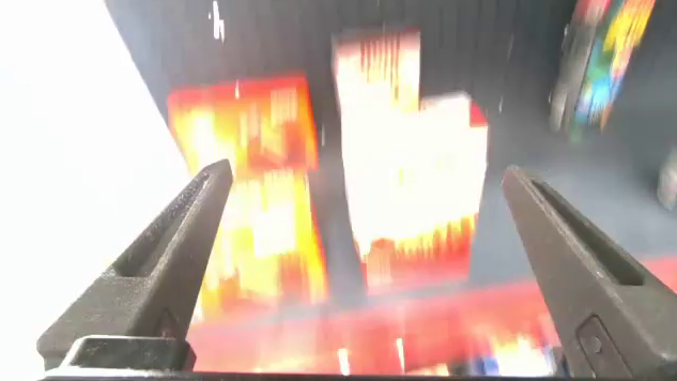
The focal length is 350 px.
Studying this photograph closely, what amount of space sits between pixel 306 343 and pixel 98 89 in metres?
0.362

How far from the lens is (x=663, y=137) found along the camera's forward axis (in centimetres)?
43.7

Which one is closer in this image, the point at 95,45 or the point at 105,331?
the point at 105,331

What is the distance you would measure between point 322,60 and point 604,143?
361mm

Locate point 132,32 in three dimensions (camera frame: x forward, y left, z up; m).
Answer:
(0.375, 0.218, 0.167)

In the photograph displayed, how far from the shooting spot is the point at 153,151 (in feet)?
1.484

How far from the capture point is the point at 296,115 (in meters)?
0.421

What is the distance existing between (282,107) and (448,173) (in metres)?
0.235

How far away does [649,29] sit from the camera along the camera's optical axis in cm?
48.1

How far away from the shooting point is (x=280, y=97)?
1.336ft

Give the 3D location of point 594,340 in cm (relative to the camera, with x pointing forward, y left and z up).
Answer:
(7.4, -5.3, -3.1)

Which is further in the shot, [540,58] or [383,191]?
[540,58]

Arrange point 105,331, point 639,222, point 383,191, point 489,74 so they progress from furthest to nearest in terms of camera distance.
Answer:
point 489,74 > point 639,222 > point 383,191 > point 105,331

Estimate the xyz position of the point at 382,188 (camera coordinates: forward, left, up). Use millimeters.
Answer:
(244, -30, 1)

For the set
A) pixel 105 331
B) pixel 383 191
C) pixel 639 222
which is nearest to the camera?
pixel 105 331

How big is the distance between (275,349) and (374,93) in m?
0.282

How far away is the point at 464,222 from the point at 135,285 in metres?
0.251

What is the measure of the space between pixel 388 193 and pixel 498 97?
343 mm

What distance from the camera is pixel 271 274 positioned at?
0.285 m

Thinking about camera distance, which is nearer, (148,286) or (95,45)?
(148,286)

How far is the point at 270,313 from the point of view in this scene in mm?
295

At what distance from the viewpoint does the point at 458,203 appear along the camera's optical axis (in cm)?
26.6

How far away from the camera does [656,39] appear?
493mm
